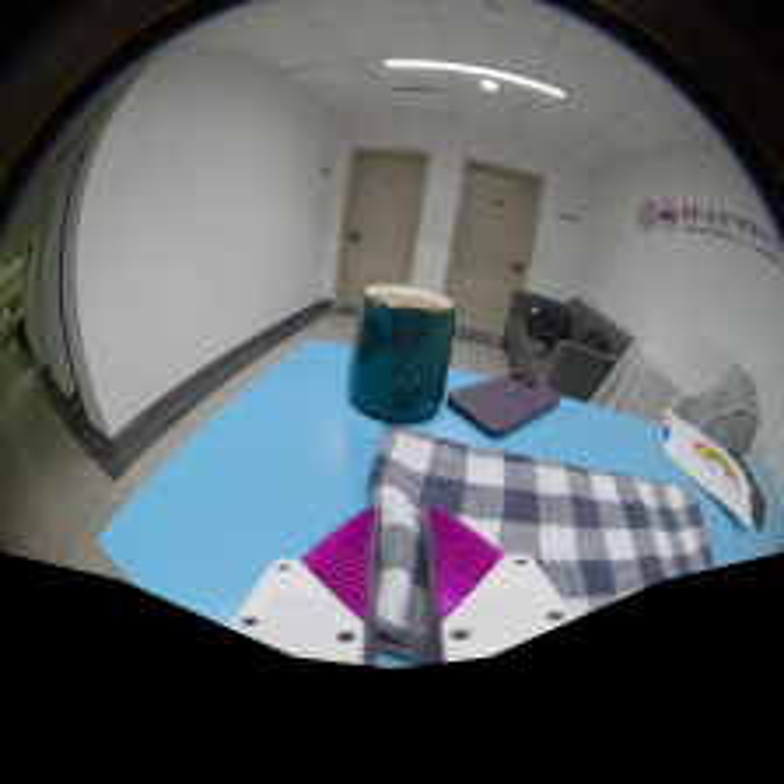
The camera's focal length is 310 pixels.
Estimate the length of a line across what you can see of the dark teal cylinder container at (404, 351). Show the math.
Actual size ≈ 9.0 cm
Edges: (356, 346), (449, 362)
Size in pixels = √((449 − 356)² + (362 − 346)²) = 94 px
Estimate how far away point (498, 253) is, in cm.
320.7
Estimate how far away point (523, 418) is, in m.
0.32
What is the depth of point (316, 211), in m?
2.94
